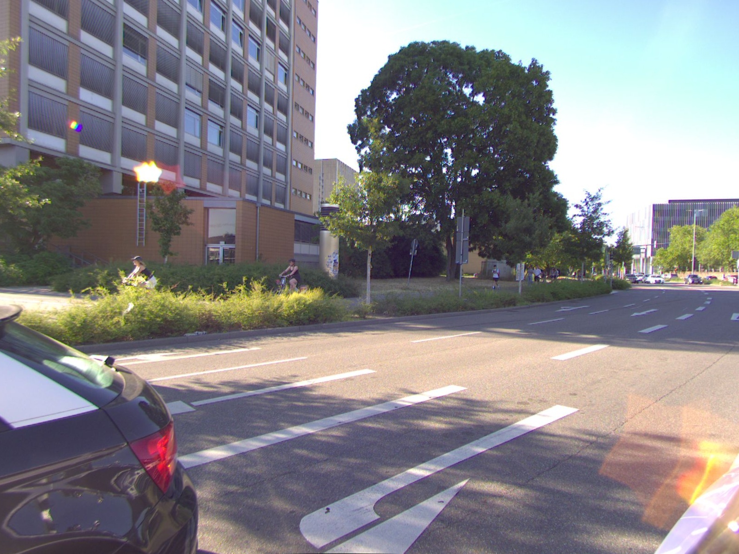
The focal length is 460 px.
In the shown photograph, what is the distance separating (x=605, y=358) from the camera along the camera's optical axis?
8.42 meters

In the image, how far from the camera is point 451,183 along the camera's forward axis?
109 ft

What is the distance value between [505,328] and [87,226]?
22.4m

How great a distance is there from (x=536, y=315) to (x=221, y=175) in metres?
35.7

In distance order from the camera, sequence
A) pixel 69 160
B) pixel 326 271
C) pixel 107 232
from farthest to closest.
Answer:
pixel 107 232 → pixel 69 160 → pixel 326 271

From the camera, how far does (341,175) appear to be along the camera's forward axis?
14355mm

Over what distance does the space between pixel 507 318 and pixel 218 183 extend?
3573 centimetres

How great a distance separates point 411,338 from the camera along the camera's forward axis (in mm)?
10471

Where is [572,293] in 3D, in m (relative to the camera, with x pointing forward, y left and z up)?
(26.88, -11.51, -0.91)

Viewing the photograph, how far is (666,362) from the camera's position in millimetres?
8121

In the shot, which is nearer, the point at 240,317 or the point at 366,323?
the point at 240,317

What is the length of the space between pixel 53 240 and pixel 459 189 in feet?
91.8

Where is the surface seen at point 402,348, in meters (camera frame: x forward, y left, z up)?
(9.19, -0.66, -1.36)

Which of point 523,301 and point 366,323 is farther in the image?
point 523,301

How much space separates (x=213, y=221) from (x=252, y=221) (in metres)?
2.64

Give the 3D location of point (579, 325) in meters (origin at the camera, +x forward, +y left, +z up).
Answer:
(13.66, -6.07, -1.36)

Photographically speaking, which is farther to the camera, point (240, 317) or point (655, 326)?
point (655, 326)

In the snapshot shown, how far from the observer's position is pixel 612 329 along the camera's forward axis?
1266 cm

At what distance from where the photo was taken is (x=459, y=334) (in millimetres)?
11349

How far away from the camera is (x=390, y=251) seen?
151ft

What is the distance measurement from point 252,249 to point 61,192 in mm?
10372

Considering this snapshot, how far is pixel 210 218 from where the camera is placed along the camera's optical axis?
27.4 metres

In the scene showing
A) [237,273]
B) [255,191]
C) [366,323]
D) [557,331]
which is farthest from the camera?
[255,191]
